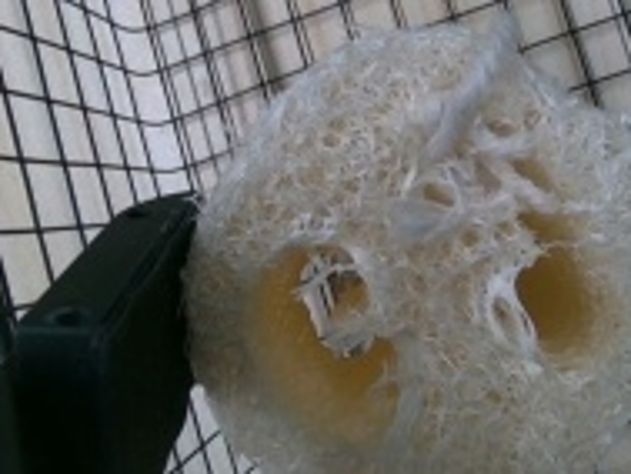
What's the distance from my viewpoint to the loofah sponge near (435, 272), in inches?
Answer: 2.8
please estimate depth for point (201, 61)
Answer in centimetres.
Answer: 19.2
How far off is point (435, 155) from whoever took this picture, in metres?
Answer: 0.069
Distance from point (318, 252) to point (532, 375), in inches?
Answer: 1.0
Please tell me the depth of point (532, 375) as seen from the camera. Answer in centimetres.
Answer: 7.3
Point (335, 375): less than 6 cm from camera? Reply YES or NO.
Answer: NO
